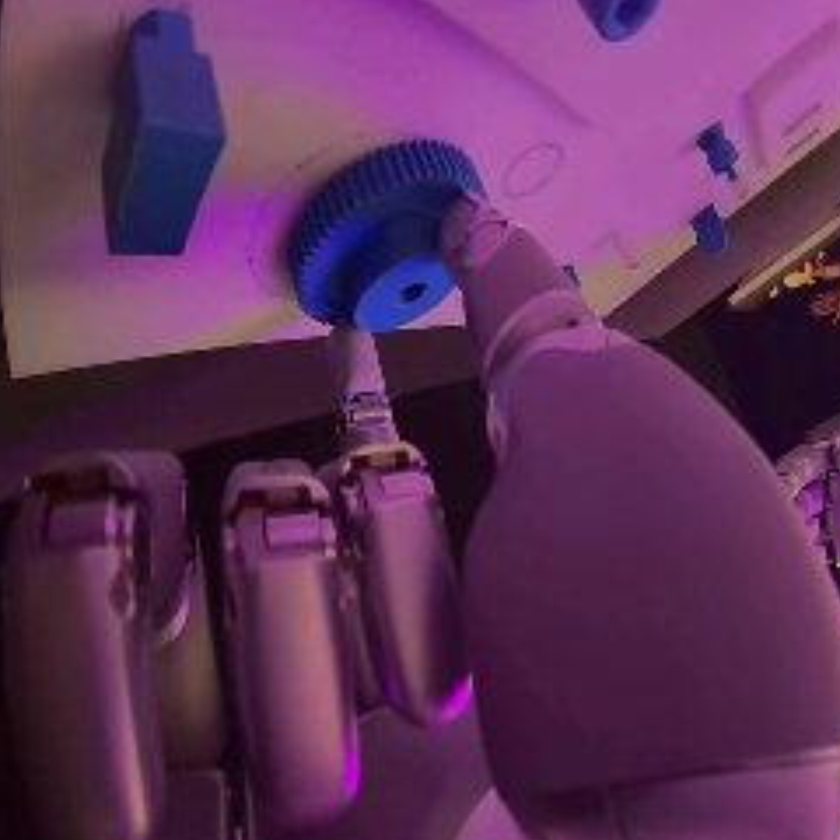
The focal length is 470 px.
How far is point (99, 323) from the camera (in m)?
0.100
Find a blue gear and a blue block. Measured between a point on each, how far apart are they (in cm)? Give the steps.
Blue gear: pixel (365, 250), depth ~ 12.2 cm
Blue block: pixel (166, 138), depth ~ 4.8 cm
Offset across the image ~ 1.2 cm
Depth offset = 12.2 - 4.8 = 7.4 cm
Total distance = sqrt(offset across the image**2 + depth offset**2) = sqrt(1.2**2 + 7.4**2) = 7.5 cm
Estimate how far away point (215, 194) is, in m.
0.091
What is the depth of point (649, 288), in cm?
40.3
